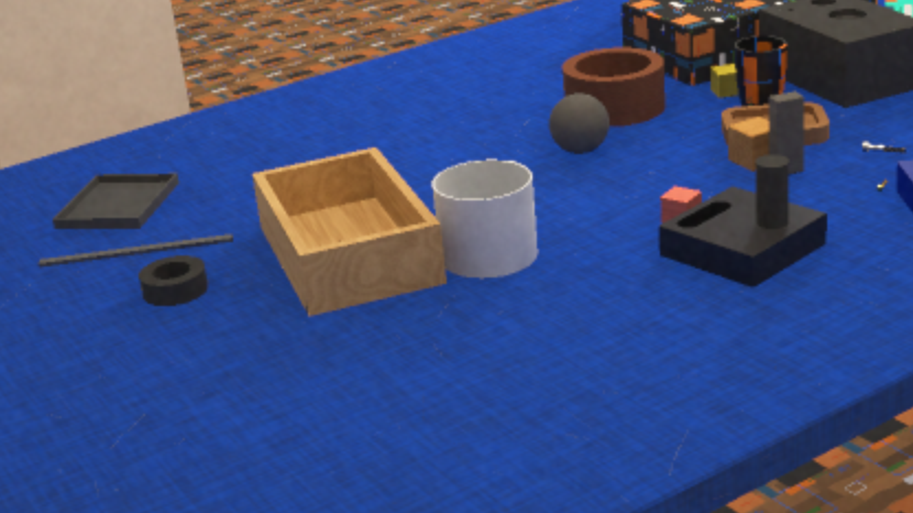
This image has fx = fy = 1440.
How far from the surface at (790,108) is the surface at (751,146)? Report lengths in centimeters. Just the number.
5.1
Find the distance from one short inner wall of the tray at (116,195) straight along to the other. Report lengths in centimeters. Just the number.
9.8
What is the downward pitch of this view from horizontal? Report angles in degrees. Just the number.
26
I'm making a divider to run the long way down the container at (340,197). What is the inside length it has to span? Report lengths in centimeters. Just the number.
16.8
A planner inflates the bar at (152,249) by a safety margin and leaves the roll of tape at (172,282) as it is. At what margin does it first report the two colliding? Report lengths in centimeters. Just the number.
5.5
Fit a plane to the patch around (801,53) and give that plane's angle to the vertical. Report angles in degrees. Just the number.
0
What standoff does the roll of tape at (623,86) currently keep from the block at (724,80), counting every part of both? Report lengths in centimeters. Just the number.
5.4
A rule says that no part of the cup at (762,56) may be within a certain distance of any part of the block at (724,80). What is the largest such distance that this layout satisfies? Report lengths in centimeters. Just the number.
1.9
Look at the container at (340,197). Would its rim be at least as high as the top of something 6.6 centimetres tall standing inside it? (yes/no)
no
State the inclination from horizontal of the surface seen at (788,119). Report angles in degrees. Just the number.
90
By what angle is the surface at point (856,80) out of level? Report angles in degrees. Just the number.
90
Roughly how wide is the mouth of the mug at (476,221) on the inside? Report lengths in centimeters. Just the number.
7.8
